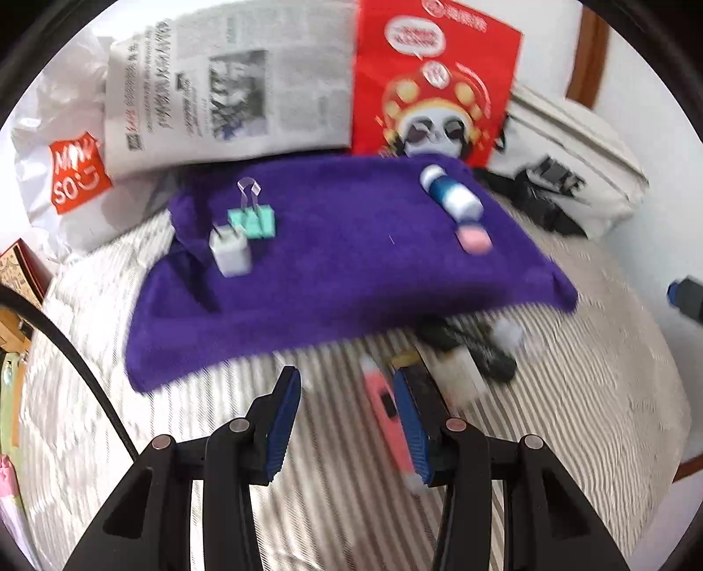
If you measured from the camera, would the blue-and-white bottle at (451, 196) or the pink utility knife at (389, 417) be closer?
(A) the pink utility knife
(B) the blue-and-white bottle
A
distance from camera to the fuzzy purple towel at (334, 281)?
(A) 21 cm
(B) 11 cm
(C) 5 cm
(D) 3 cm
A
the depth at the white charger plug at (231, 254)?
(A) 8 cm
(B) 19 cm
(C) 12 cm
B
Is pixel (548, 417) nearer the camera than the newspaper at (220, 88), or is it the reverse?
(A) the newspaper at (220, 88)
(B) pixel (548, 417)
B
